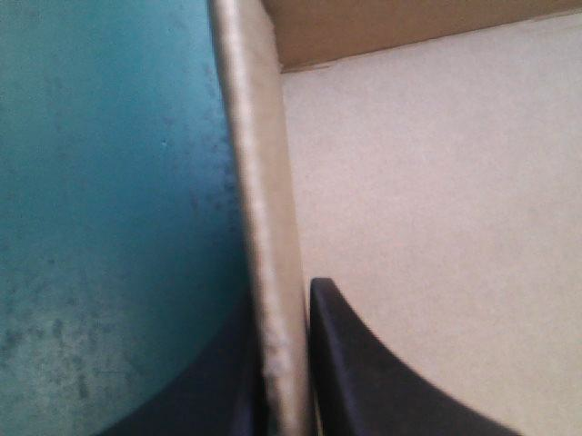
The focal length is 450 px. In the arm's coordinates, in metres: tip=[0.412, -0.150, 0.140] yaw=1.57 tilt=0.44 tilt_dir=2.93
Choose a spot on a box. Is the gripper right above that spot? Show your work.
Box: at (427, 156)
Where the gripper would land: (277, 284)
Gap right in the image ~ 0.061 m
Gap up in the image ~ 0.049 m
Image right, in the arm's axes = (cos(yaw), sin(yaw)) = (cos(1.57), sin(1.57)) = (0.001, 1.000)
Image up, in the arm's axes = (-sin(yaw), cos(yaw)) = (-1.000, 0.001)
Move = gap right * image right + gap up * image up = 0.061 * (0.001, 1.000) + 0.049 * (-1.000, 0.001) = (-0.049, 0.061) m
Goal = tip + move = (0.412, -0.150) + (-0.049, 0.061) = (0.363, -0.089) m
Distance to move = sqrt((-0.049)**2 + 0.061**2) = 0.078 m
Lined up (within 0.02 m)? 0.078 >= 0.02, so no
